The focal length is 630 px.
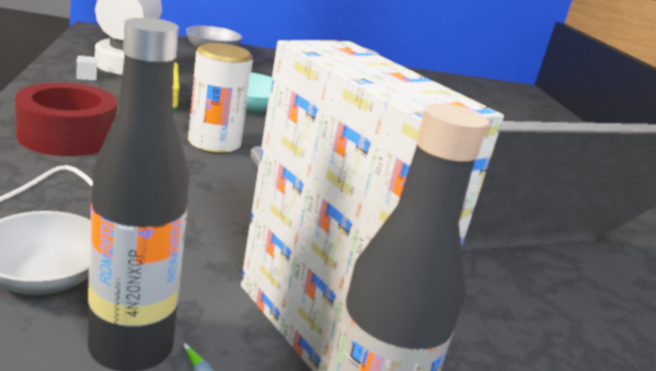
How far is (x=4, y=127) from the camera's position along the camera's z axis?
72.2cm

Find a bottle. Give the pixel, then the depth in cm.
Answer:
[138,209], 36.8 cm

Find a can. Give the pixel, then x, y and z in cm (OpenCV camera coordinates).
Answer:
(219, 97), at (-12.7, -10.2, 72.8)

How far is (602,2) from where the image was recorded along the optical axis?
181.1 cm

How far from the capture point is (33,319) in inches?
17.71

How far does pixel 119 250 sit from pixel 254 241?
5.62 inches

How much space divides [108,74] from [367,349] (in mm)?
762

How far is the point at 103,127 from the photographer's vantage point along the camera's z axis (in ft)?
2.298

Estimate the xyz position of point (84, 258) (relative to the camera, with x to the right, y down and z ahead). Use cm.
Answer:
(-20.2, 6.1, 51.2)

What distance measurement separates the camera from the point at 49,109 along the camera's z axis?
672 mm

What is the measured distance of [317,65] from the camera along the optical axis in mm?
410

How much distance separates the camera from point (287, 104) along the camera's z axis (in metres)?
0.443

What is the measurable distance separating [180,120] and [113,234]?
1.577 ft

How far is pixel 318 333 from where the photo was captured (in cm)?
44.7

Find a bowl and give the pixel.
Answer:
(34,252)

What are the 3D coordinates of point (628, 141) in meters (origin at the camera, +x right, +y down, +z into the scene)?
(0.233, -0.034, 0.504)

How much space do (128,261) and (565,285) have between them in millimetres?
443
